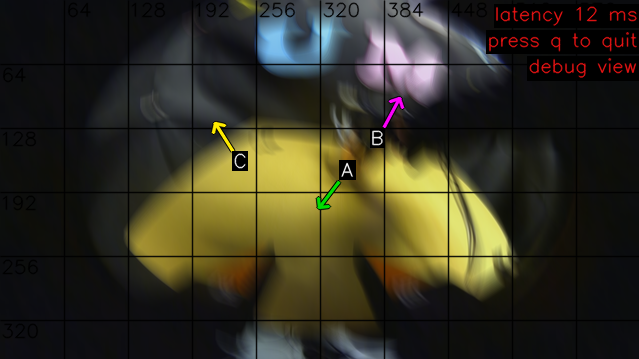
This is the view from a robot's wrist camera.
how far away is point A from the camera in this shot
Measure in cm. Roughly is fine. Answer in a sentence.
From where the picture was taken, point A is about 33 centimetres away.
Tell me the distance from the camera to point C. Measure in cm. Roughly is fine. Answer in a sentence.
The scene depth at point C is 56 centimetres.
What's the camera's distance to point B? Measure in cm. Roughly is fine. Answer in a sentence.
From the viewpoint of this photo, point B is 49 centimetres away.
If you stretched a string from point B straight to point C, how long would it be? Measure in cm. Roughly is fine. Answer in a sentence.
The distance from point B to point C is 80 centimetres.
